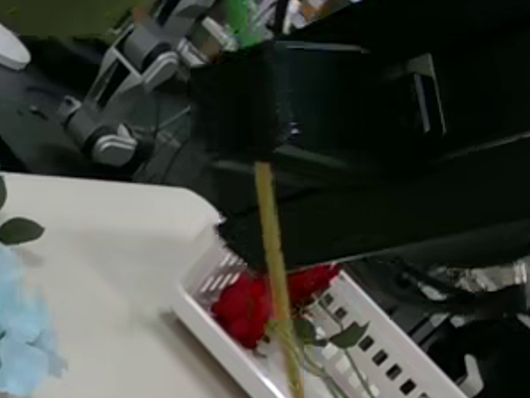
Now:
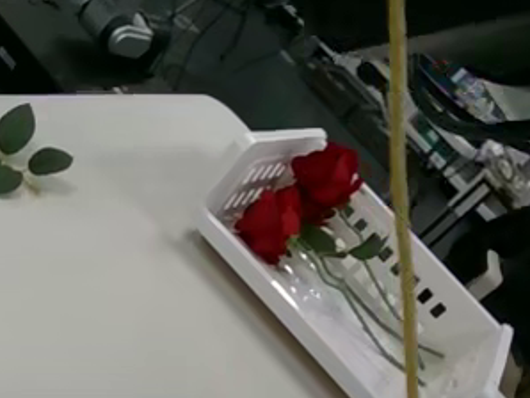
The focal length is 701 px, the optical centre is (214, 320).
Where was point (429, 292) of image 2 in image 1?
[412, 383]
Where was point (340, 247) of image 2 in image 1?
[320, 335]
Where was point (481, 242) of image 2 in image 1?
[457, 348]
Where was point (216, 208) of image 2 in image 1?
[192, 290]
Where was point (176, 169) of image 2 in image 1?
[153, 252]
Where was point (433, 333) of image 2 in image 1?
out of view
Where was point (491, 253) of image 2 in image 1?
[469, 357]
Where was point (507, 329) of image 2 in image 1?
out of view
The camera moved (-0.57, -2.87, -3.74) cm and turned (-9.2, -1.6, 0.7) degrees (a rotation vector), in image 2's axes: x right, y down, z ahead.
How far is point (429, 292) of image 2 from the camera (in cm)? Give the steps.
In image 1: (412, 383)
Lens distortion: small
Without the rotation = (412, 383) rotated by (9.2, 1.6, -0.7) degrees = (433, 268)
Shift in y = 268 - 292 = -24 px
Pixels from centre = 268 - 320 = -52 px
Depth = (focal length · move down - pixels from centre · move ahead) / shift = (701 · (-2.87) - (-52) · (-3.74)) / (-24) = (-2011.87 - 194.48) / (-24) = -2206.35 / (-24) = 91.9 cm
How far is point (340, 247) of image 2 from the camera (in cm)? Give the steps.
In image 1: (320, 335)
Lens distortion: small
Without the rotation = (320, 335) rotated by (9.2, 1.6, -0.7) degrees = (341, 220)
Shift in y = 220 - 247 = -27 px
Pixels from centre = 220 - 320 = -100 px
Depth = (focal length · move down - pixels from centre · move ahead) / shift = (701 · (-2.87) - (-100) · (-3.74)) / (-27) = (-2011.87 - 374) / (-27) = -2385.87 / (-27) = 88.4 cm
